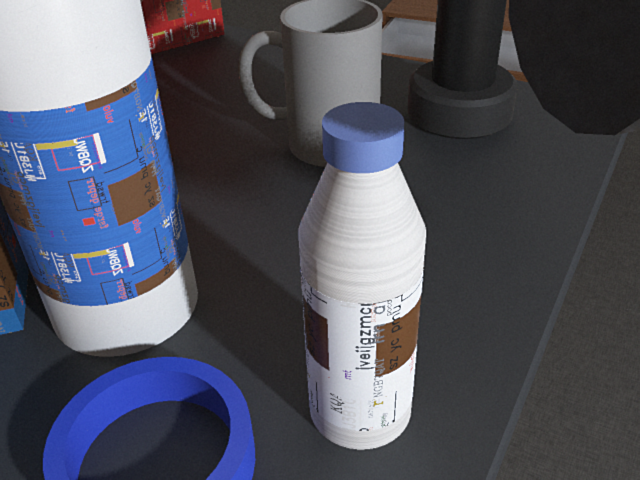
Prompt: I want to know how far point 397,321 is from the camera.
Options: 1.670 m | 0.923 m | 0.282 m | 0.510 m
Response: 0.282 m

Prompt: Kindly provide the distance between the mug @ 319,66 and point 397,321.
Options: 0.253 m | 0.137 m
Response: 0.253 m

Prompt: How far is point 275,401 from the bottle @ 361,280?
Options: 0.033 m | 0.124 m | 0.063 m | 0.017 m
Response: 0.124 m

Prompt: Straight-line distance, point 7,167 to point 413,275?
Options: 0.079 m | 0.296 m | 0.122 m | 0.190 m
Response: 0.190 m

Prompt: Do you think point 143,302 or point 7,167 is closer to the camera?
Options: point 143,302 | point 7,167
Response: point 7,167

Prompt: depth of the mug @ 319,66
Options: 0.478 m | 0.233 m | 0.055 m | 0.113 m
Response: 0.478 m

